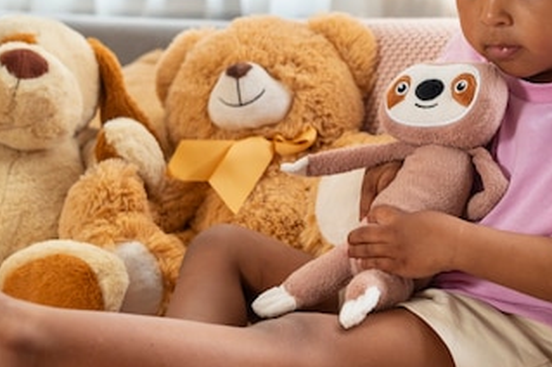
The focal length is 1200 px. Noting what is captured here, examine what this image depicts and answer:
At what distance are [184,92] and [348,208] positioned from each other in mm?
304

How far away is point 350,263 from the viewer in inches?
46.9

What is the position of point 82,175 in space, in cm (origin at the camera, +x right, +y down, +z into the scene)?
(-24, -1, 148)

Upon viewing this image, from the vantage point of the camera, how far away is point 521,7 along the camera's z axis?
1.13 m

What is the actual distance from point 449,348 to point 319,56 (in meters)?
0.50

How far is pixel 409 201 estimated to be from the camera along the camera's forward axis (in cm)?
118

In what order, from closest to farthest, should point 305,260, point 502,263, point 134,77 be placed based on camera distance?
point 502,263, point 305,260, point 134,77

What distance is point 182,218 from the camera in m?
1.51

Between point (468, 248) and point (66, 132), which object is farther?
point (66, 132)

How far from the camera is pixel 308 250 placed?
137 cm

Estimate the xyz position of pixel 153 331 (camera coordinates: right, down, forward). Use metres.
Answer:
(-0.10, 0.13, 1.03)

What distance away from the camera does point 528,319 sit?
1.16 m

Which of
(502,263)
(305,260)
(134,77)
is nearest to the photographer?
(502,263)

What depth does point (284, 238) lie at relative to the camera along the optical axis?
1.41 metres

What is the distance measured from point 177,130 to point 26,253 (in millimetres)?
277

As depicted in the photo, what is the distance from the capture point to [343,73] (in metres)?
1.49

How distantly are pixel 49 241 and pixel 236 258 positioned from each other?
237 millimetres

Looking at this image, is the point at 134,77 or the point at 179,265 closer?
the point at 179,265

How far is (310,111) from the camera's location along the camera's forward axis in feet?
4.76

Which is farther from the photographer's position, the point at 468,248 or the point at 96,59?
the point at 96,59

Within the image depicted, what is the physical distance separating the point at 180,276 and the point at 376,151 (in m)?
0.24

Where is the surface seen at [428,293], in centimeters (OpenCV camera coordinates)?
(15, 11, 118)

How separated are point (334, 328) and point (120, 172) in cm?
43
